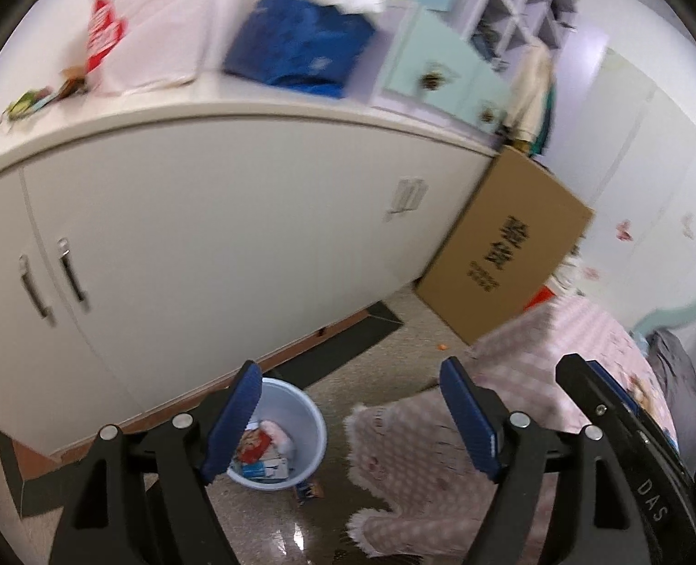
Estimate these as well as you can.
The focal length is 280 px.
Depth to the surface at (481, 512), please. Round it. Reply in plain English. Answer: Close to 0.21 m.
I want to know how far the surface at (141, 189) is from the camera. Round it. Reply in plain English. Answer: It's about 0.26 m away.
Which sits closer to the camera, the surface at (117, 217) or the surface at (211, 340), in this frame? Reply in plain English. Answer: The closer one is the surface at (117, 217).
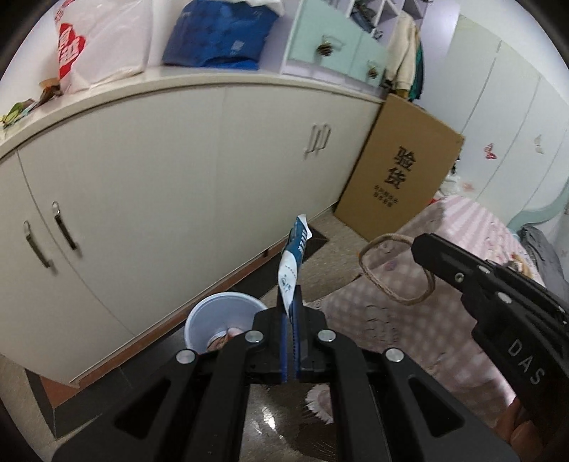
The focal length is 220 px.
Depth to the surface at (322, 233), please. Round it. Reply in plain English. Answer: Close to 1.23 m.
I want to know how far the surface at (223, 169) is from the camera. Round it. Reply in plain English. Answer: It's about 0.47 m away.
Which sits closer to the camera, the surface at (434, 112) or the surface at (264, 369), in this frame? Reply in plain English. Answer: The closer one is the surface at (264, 369).
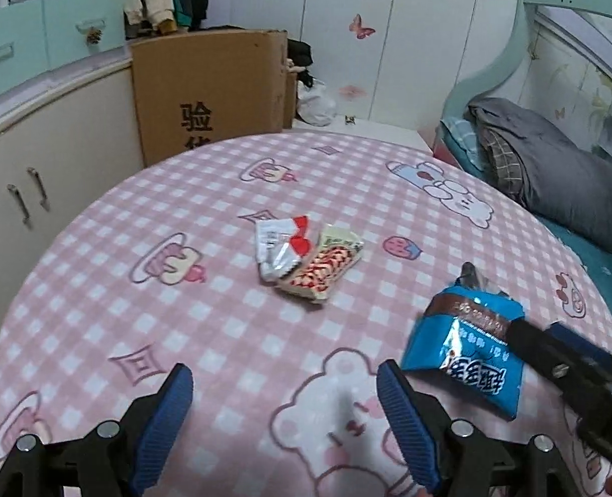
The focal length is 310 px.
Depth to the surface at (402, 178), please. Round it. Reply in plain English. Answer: Close to 0.33 m.
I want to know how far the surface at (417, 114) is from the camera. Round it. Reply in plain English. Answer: It's about 1.45 m away.
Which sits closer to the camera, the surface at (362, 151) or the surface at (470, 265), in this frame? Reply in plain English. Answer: The closer one is the surface at (470, 265).
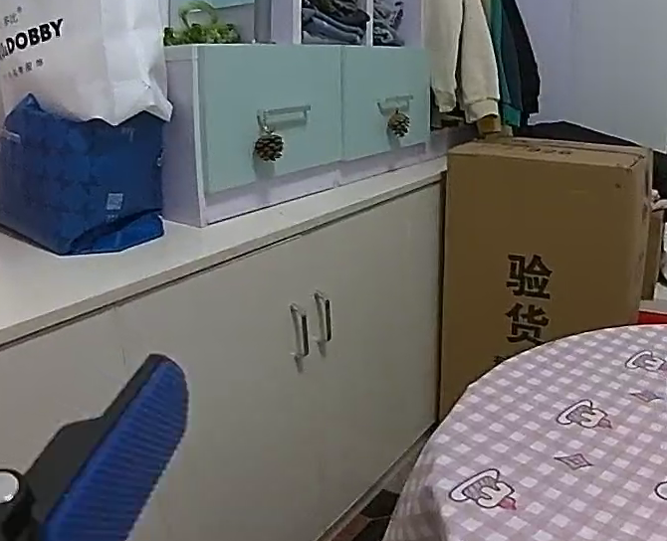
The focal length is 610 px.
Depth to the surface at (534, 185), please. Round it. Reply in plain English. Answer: Close to 1.27 m.
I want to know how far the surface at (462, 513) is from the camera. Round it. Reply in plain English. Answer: It's about 0.44 m away.
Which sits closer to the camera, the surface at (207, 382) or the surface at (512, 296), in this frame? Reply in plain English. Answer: The closer one is the surface at (207, 382).
